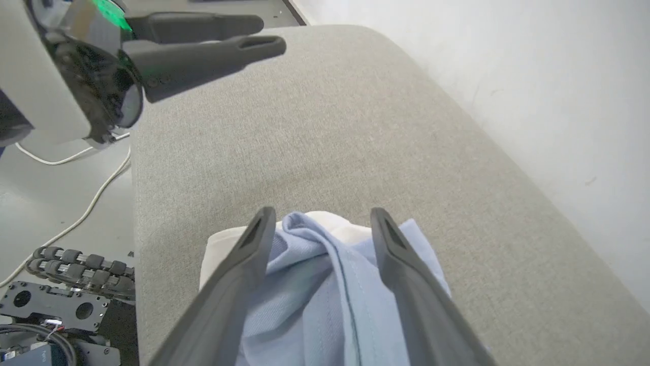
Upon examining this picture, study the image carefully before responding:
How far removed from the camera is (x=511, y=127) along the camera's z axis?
0.488m

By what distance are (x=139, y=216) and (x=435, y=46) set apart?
0.710 meters

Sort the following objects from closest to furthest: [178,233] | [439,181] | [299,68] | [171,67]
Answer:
1. [171,67]
2. [178,233]
3. [439,181]
4. [299,68]

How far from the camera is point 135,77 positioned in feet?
0.431

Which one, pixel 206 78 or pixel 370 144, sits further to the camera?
pixel 370 144

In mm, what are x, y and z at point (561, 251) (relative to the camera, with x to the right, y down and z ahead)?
(270, 57, 277)

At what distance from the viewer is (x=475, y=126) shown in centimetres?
40.1

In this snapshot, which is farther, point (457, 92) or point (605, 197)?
point (457, 92)

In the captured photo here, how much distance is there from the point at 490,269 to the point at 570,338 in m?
0.089

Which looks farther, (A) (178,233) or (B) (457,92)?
(B) (457,92)

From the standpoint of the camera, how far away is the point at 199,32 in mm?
179

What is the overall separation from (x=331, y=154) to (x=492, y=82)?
428 mm

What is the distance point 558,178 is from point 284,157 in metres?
0.481

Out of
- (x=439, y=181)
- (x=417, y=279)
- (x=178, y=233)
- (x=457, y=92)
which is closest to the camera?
(x=417, y=279)

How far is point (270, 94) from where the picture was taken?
0.364 metres

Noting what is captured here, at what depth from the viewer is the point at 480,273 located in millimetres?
241

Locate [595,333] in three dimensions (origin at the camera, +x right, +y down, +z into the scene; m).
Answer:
(0.260, 0.128, 0.224)

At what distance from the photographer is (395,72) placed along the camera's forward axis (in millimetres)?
452

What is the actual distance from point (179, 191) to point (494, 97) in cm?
59.5

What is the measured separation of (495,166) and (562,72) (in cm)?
22.1

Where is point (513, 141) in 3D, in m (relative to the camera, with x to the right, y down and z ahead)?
(0.373, -0.121, 0.489)

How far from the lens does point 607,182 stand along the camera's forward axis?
366 mm

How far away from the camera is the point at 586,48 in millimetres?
349
